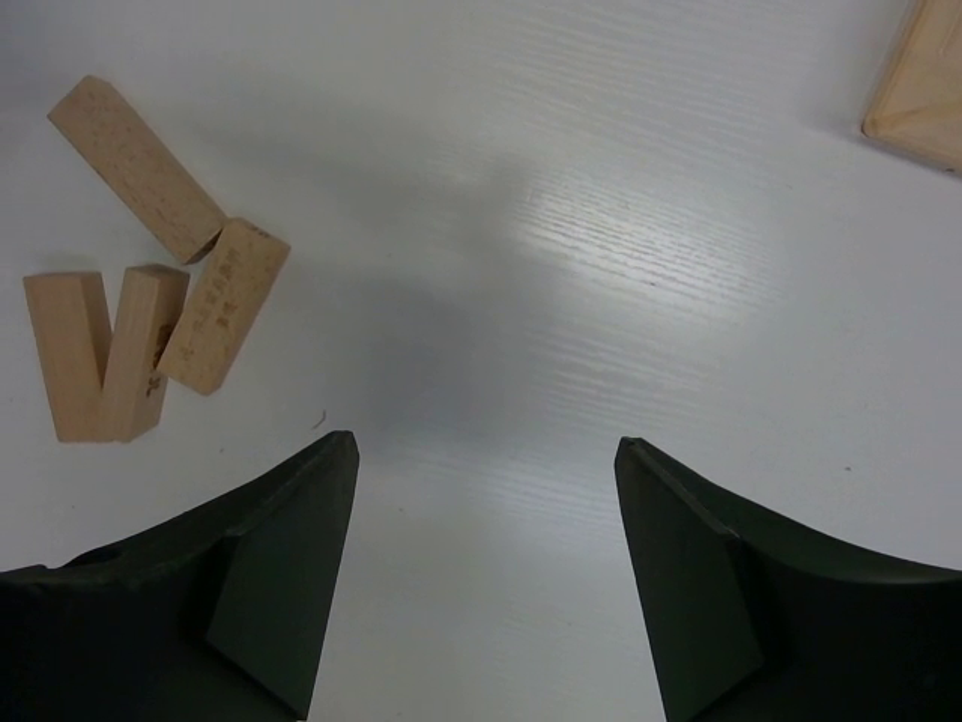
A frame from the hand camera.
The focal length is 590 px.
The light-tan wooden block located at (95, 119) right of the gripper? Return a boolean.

False

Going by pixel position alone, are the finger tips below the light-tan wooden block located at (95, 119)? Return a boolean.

True.

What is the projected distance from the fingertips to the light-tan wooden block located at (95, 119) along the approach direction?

14.5 centimetres.

